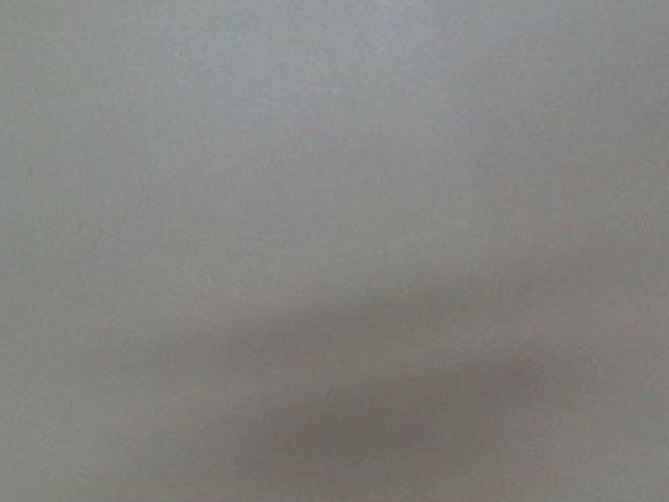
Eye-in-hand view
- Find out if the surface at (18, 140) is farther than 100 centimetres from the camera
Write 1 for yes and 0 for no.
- 0
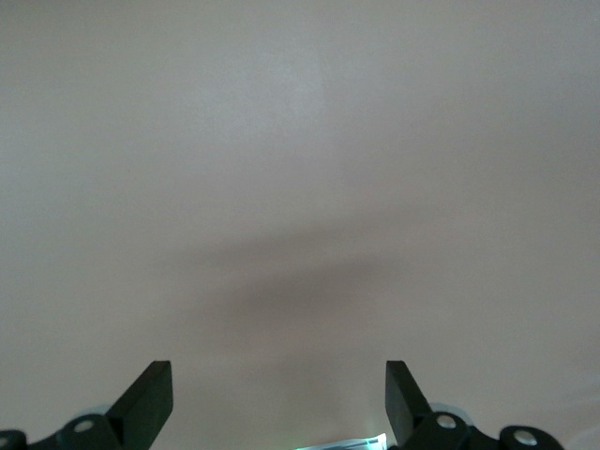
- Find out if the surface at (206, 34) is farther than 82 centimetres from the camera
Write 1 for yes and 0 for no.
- 0
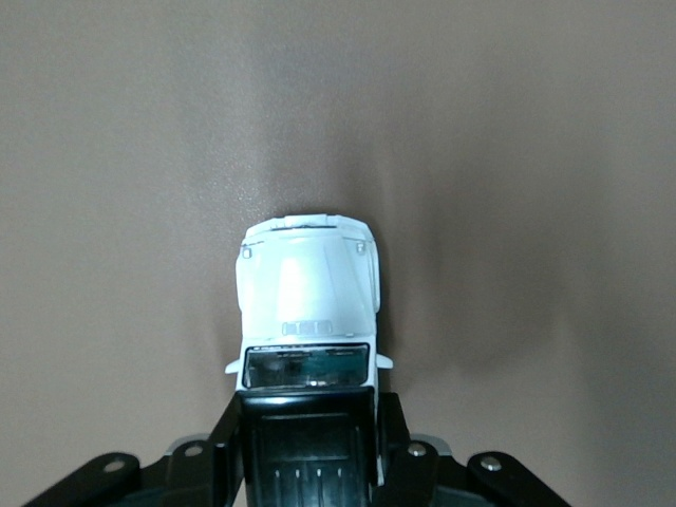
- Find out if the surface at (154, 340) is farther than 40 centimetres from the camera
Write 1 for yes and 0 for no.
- 0
